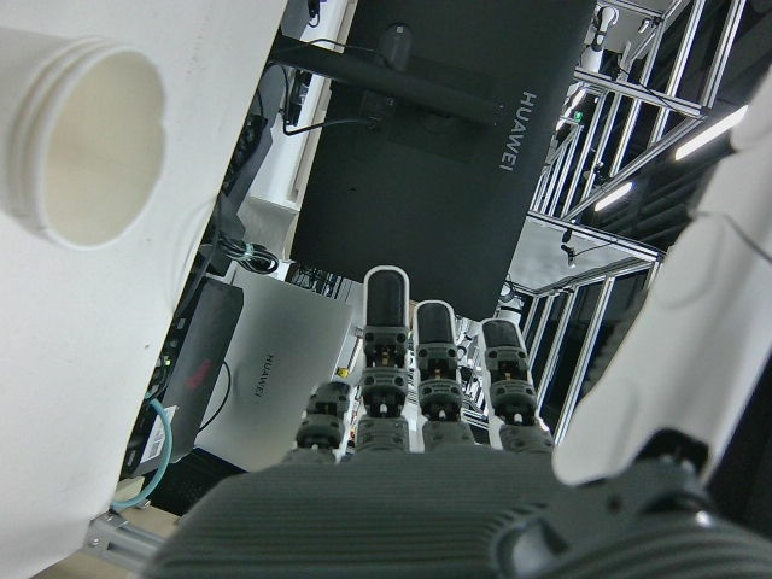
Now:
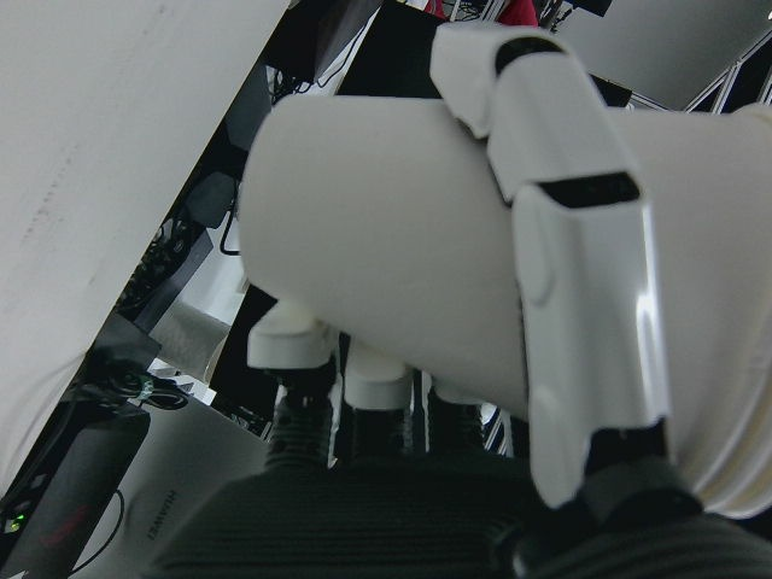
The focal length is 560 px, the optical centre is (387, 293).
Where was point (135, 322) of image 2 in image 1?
[229, 199]
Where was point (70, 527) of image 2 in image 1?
[200, 378]
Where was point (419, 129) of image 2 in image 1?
out of view
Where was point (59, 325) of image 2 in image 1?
[202, 164]
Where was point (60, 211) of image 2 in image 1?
[203, 61]
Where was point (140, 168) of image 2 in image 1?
[244, 34]
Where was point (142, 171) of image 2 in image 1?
[245, 37]
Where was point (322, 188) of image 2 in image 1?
out of view
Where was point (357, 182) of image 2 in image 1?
out of view
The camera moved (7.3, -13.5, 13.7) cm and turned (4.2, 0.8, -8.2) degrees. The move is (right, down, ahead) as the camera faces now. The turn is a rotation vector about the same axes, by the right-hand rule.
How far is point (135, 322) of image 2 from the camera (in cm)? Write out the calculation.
In image 1: (229, 199)
Lens distortion: small
With the camera's turn undone = (229, 199) rotated by (-4.2, -0.8, 8.2) degrees = (234, 218)
Parallax in y = 218 - 322 = -104 px
Pixels from centre = 218 - 293 = -75 px
Depth = (focal length × move down - pixels from centre × move ahead) / parallax = (560 × (-13.5) - (-75) × 13.7) / (-104) = (-7560 - (-1027.5)) / (-104) = -6532.5 / (-104) = 62.8 cm
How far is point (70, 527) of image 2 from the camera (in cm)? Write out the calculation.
In image 1: (200, 378)
Lens distortion: small
With the camera's turn undone = (200, 378) rotated by (-4.2, -0.8, 8.2) degrees = (176, 392)
Parallax in y = 392 - 527 = -135 px
Pixels from centre = 392 - 293 = 99 px
Depth = (focal length × move down - pixels from centre × move ahead) / parallax = (560 × (-13.5) - 99 × 13.7) / (-135) = (-7560 - 1356.3) / (-135) = -8916.3 / (-135) = 66.0 cm
